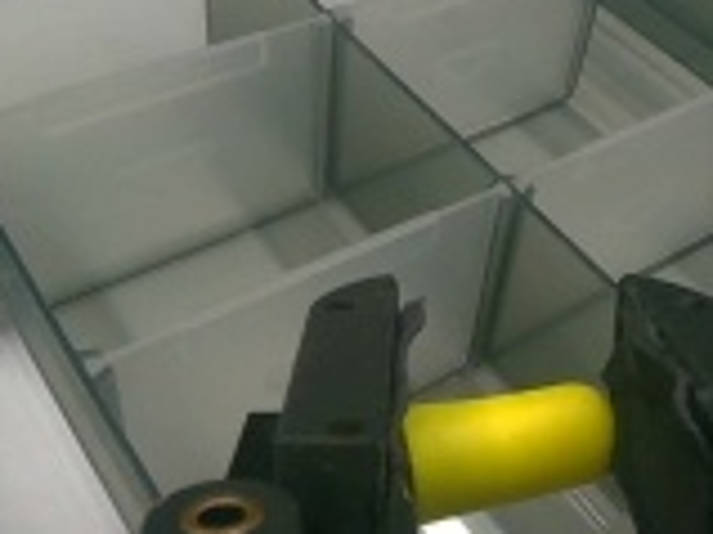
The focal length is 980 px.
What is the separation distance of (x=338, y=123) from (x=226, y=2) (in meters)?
0.040

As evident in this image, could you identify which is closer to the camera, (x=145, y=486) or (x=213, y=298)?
(x=145, y=486)

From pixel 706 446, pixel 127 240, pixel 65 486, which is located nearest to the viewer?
pixel 706 446

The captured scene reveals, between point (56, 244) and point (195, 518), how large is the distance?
0.349ft

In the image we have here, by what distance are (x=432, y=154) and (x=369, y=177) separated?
24 millimetres

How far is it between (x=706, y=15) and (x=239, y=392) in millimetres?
112

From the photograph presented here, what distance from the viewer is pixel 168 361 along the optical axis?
119mm

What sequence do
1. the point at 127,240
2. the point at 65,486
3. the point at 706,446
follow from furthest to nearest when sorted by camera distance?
the point at 127,240
the point at 65,486
the point at 706,446

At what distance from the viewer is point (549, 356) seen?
14.7 centimetres

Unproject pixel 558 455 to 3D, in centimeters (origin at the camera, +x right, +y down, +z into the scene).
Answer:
(1.9, 1.8, 9.0)

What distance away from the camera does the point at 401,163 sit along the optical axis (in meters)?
0.163

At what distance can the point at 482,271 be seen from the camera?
0.481 feet

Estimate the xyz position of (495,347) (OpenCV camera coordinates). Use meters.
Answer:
(0.023, 0.014, 0.161)

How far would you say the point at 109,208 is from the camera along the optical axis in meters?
0.165

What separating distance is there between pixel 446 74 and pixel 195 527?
139 mm

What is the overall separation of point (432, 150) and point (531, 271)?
2.6cm

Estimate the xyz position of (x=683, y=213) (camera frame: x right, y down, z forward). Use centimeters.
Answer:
(6.0, -1.0, 17.6)

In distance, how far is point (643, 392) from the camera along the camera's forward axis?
8.5 cm

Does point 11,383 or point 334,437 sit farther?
point 11,383

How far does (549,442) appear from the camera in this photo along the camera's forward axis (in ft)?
0.294

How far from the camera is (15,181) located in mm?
151

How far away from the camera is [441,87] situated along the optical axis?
0.631ft

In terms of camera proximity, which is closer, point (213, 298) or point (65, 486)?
point (65, 486)
